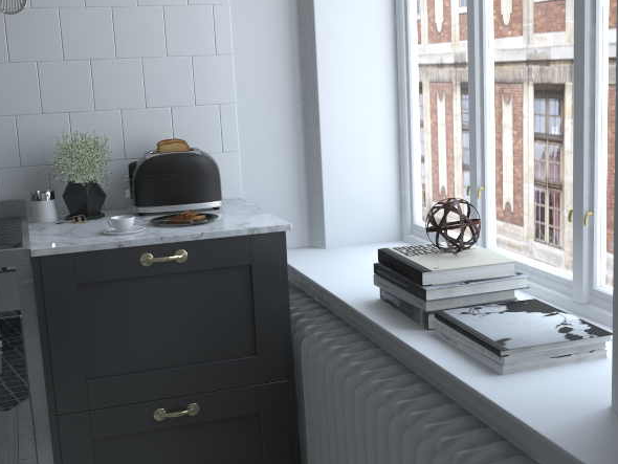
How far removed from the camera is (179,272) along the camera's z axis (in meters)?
2.66

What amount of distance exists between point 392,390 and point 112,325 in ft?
2.87

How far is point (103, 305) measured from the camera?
8.56 ft

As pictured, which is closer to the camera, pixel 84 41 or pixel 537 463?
pixel 537 463

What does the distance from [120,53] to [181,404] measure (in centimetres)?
119

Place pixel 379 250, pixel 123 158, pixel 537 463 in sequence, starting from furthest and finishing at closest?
pixel 123 158
pixel 379 250
pixel 537 463

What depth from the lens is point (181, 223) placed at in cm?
281

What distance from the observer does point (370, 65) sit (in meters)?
3.28

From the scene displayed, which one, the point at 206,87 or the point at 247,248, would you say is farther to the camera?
the point at 206,87

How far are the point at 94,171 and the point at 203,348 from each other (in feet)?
2.23

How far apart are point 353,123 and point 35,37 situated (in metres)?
1.09

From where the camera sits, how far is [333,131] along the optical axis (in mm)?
3279

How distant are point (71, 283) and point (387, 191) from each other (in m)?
1.27

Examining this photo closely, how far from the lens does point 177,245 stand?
8.65 feet

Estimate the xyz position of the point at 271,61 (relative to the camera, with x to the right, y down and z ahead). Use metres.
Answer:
(-0.13, -0.60, 3.26)

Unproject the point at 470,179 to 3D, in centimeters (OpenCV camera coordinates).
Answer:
(50, -16, 285)

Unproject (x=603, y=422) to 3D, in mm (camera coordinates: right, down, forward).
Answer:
(527, 341, 1635)

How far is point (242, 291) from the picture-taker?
2.72 m

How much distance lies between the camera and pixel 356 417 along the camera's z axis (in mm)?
2337

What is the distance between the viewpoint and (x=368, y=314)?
2.43 metres

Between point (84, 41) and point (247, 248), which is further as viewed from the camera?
point (84, 41)

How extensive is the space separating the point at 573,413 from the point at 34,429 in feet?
5.13

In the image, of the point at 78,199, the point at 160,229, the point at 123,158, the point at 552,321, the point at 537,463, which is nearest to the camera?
the point at 537,463
